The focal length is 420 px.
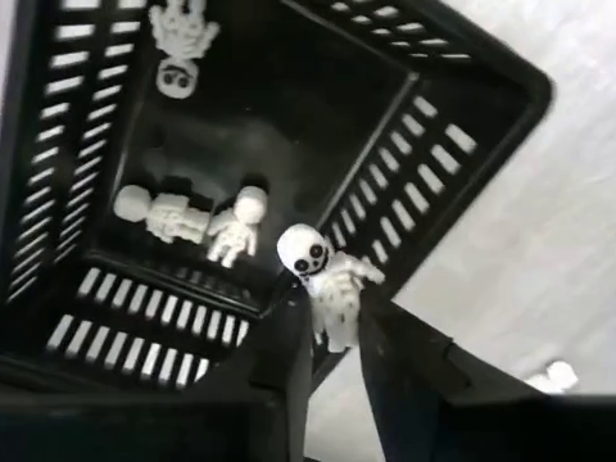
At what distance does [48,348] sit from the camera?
143 mm

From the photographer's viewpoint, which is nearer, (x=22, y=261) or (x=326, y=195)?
(x=22, y=261)

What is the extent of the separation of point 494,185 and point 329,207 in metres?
0.068

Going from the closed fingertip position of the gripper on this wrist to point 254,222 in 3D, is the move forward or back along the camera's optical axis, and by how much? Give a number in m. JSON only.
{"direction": "forward", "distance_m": 0.049}

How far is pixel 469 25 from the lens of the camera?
0.088 metres

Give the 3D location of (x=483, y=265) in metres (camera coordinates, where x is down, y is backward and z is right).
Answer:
(0.016, -0.191, 0.080)

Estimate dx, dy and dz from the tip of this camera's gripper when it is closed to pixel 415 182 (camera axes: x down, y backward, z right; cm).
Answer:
(-3.5, -1.7, 2.5)

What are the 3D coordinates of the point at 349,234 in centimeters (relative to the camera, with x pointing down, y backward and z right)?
(0.1, -15.1, 1.5)

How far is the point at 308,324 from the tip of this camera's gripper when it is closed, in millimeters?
26

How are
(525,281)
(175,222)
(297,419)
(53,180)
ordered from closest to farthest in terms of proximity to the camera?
(297,419) → (53,180) → (175,222) → (525,281)

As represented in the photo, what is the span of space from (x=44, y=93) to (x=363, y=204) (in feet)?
0.328

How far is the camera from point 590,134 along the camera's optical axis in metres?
0.158

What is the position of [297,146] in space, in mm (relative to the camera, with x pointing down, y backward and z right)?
(-30, -151, -4)

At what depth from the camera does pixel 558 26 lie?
0.138 metres

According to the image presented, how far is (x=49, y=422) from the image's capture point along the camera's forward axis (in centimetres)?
3.5

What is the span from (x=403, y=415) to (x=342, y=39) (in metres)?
0.111

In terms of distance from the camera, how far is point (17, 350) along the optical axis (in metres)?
0.137

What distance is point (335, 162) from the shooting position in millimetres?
155

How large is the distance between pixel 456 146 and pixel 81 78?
102 millimetres

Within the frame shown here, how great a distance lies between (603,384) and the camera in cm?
24.1

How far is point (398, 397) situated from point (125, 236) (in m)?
0.133

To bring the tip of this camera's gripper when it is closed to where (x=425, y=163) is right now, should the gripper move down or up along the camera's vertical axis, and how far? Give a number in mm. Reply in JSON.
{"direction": "up", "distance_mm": 40}

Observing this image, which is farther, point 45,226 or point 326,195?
point 326,195

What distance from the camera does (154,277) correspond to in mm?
178

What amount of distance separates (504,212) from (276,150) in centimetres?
10.0

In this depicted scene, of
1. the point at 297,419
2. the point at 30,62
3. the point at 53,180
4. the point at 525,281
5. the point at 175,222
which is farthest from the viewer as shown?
the point at 525,281
